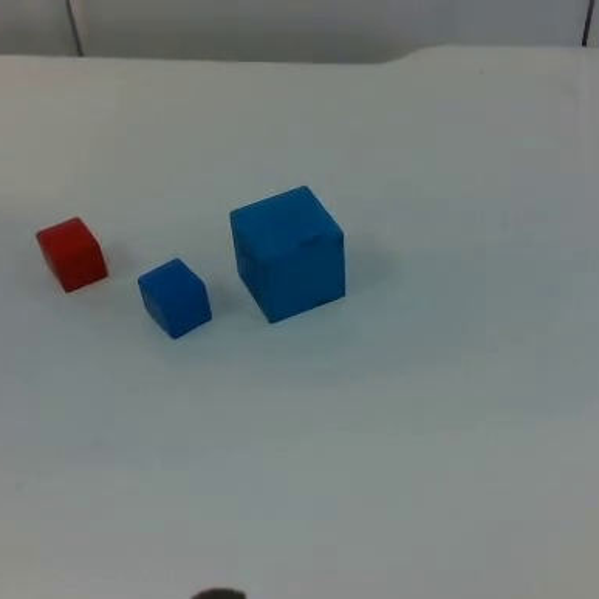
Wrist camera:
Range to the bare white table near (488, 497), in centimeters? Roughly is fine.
Somewhere near 46 cm.

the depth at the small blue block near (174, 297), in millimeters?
Roughly 527 mm.

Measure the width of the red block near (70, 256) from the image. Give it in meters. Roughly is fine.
Close to 0.03 m.

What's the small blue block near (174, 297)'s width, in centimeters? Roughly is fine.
That'd be about 4 cm.

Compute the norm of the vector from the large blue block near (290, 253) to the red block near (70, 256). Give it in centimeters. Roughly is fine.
Looks like 14 cm.

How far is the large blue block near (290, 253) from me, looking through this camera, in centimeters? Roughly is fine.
51 cm, roughly.

